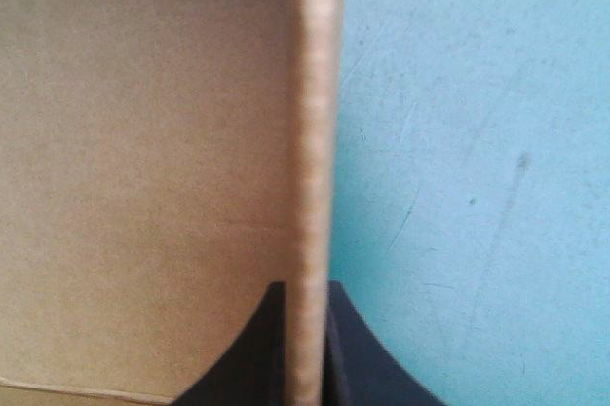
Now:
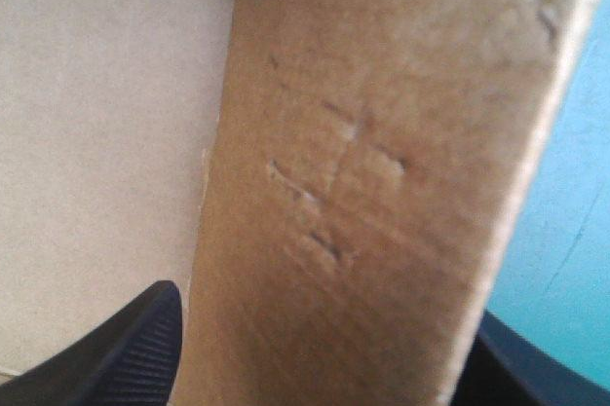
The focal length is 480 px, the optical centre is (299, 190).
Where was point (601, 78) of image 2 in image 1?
[421, 122]
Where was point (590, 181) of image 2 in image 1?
[416, 178]
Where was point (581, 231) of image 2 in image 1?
[411, 207]
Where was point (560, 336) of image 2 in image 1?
[399, 274]
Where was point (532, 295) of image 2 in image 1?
[383, 245]
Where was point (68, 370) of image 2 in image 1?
on the gripper
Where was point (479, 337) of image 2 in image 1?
on the gripper
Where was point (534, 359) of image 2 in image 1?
on the gripper
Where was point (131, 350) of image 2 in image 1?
on the gripper
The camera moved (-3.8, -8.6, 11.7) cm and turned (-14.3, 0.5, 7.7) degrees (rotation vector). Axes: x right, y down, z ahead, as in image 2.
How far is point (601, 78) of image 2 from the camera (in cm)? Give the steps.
In image 1: (421, 122)
Lens distortion: small
Corrected for the turn = (421, 122) rotated by (14.3, -0.5, -7.7) degrees = (406, -24)
Disparity in x = 406 - 601 = -195 px
Pixels from centre = 406 - 299 = 107 px
Depth = (focal length × move right - pixels from centre × move ahead) / disparity = (480 × (-3.8) - 107 × 11.7) / (-195) = (-1824 - 1251.9) / (-195) = -3075.9 / (-195) = 15.8 cm
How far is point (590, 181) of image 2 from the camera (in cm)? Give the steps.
In image 1: (416, 178)
Lens distortion: small
Corrected for the turn = (416, 178) rotated by (14.3, -0.5, -7.7) degrees = (405, 39)
Disparity in x = 405 - 590 = -185 px
Pixels from centre = 405 - 299 = 106 px
Depth = (focal length × move right - pixels from centre × move ahead) / disparity = (480 × (-3.8) - 106 × 11.7) / (-185) = (-1824 - 1240.2) / (-185) = -3064.2 / (-185) = 16.6 cm
